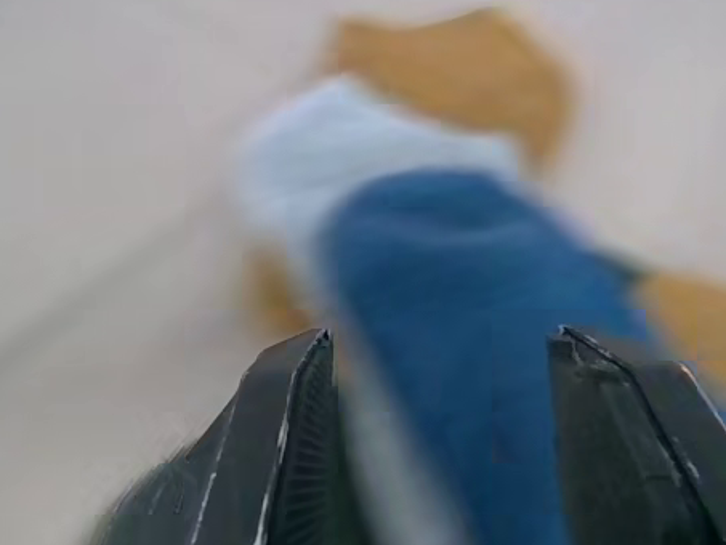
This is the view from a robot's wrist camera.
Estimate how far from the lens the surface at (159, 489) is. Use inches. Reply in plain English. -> The camera sees the surface at (159, 489) at a depth of 2.6 in.
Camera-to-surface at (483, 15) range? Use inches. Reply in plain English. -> The distance from the camera to the surface at (483, 15) is 10.4 in.
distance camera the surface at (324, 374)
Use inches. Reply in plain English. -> Relative to the camera, the surface at (324, 374) sits at a depth of 3.5 in.
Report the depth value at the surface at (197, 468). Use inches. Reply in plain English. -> The range from the camera to the surface at (197, 468) is 2.6 in.
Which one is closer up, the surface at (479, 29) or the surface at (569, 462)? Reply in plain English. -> Weighing the surface at (479, 29) against the surface at (569, 462) for camera distance, the nearer is the surface at (569, 462).
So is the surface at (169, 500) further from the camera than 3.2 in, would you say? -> no
